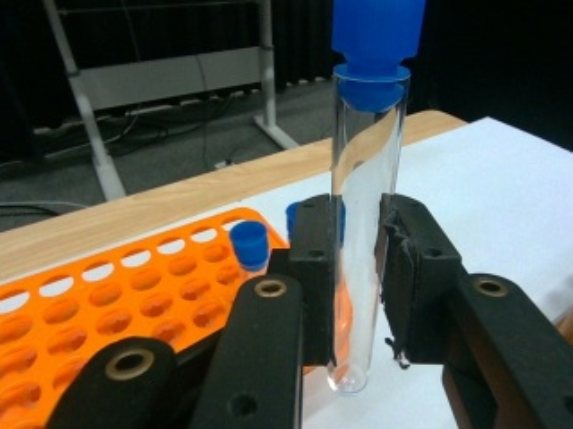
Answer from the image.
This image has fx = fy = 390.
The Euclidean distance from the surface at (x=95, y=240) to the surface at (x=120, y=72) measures 1.348 meters.
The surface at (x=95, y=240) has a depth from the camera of 0.376 meters.
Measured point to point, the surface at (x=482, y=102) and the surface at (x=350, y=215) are 1.312 meters apart.
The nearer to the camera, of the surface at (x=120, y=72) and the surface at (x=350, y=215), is the surface at (x=350, y=215).
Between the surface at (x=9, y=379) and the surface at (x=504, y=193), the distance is 0.423 meters.
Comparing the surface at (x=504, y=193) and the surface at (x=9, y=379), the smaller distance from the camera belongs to the surface at (x=9, y=379).
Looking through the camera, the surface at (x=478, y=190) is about 0.398 meters away.
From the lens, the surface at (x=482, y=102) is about 1.181 meters away.
